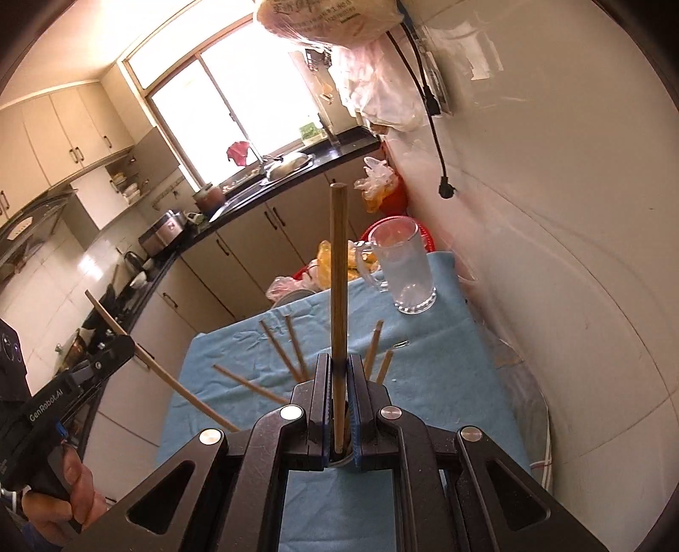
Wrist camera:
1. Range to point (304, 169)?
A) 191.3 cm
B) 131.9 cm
B
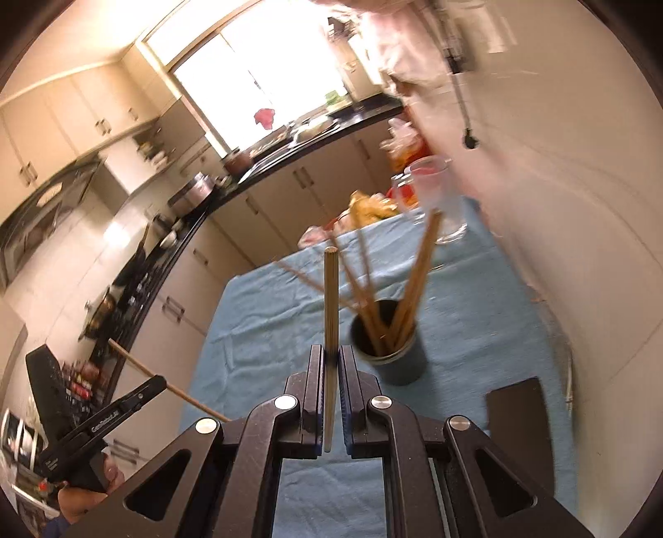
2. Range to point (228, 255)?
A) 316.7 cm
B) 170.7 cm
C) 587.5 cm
B
